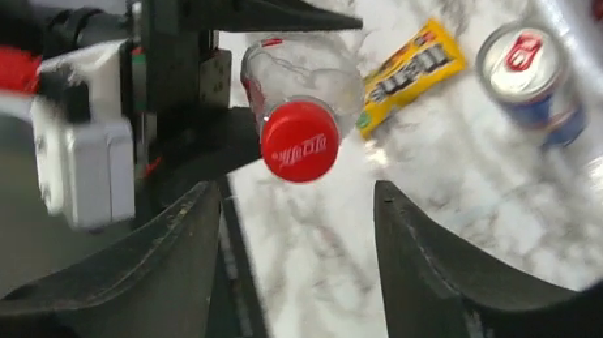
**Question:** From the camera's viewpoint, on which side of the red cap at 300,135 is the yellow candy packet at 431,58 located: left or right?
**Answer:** Right

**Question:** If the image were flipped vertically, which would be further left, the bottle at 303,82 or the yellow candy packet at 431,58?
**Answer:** The bottle

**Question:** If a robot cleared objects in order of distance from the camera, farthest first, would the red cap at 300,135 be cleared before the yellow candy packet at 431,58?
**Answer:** No

